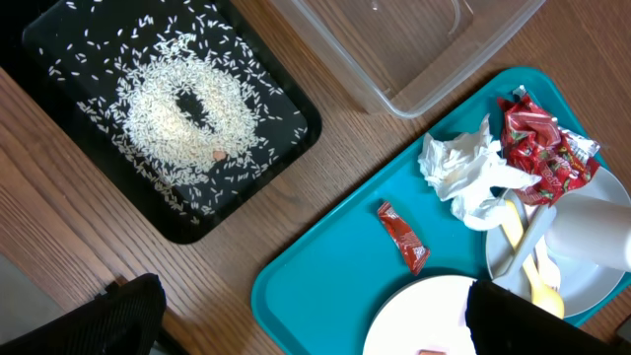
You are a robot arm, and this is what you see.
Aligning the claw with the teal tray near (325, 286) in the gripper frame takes 1 centimeter right and 19 centimeters down.
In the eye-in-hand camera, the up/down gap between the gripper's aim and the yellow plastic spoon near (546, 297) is 21 centimeters down.
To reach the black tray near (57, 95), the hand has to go left.
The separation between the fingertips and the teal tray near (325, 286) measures 28 centimeters.
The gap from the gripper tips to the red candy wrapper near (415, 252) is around 28 centimeters.
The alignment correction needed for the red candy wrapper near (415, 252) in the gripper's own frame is 11 centimeters right and 15 centimeters down.
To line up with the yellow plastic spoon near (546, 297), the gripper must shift right.
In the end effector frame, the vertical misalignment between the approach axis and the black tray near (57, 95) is 1 centimeter up.
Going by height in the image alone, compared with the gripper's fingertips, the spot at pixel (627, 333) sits lower.
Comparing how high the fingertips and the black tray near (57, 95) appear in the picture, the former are lower.
